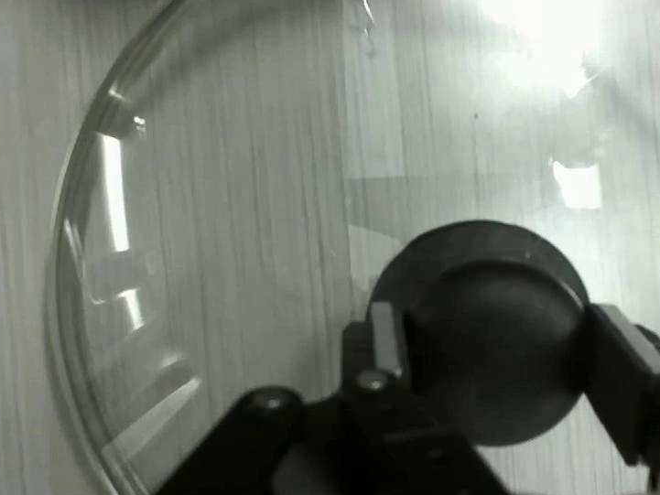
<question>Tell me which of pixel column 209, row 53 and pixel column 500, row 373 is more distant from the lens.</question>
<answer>pixel column 209, row 53</answer>
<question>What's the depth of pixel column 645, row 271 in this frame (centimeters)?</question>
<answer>23.4 cm</answer>
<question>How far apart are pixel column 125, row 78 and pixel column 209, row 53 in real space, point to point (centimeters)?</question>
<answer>2.9 cm</answer>
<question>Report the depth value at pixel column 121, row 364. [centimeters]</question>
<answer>23.4 cm</answer>
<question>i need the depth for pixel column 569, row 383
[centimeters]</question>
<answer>15.5 cm</answer>
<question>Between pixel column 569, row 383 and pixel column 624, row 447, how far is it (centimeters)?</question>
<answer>2.2 cm</answer>
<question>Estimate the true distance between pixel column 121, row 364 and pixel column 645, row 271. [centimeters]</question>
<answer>18.7 cm</answer>
